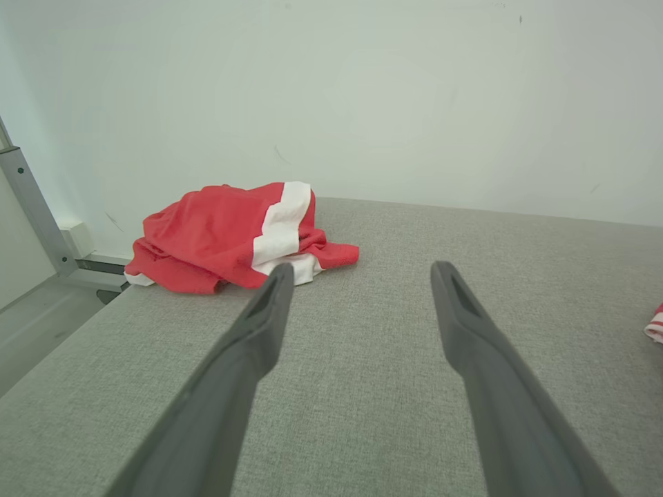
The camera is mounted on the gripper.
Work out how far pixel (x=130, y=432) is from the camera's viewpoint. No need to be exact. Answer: ~0.21 m
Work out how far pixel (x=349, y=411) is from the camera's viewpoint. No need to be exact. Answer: ~0.20 m
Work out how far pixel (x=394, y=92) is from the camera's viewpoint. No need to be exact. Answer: ~0.57 m
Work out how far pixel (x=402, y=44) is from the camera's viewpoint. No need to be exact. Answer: ~0.54 m
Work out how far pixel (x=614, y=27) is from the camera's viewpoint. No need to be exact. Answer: ~0.45 m
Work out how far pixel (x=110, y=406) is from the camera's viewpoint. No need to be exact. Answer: ~0.22 m
